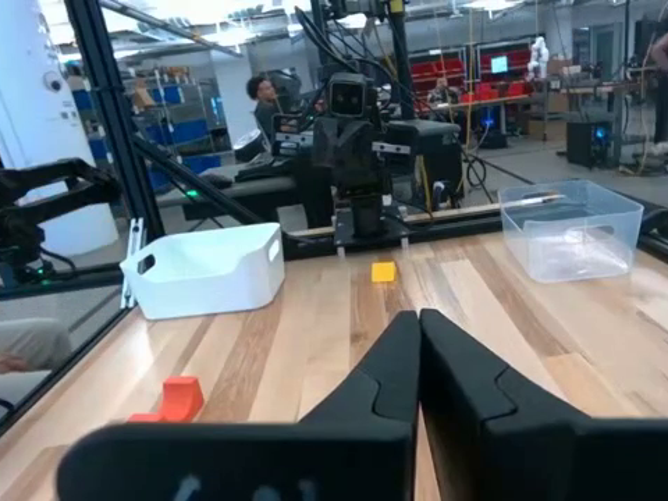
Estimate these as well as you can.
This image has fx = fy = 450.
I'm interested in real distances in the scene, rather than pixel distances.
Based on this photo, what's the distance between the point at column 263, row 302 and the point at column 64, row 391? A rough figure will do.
23 centimeters
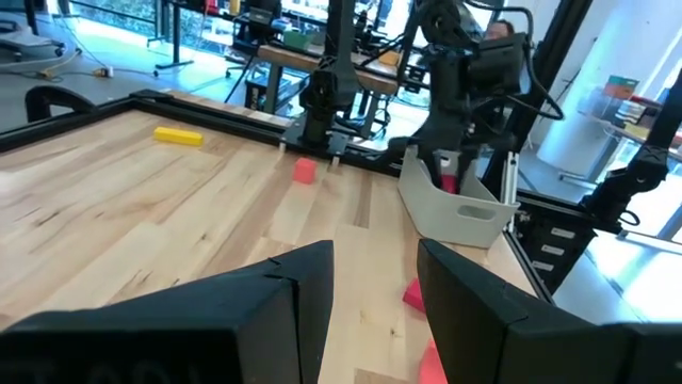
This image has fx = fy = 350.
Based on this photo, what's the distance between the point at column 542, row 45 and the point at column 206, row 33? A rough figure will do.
451 centimeters
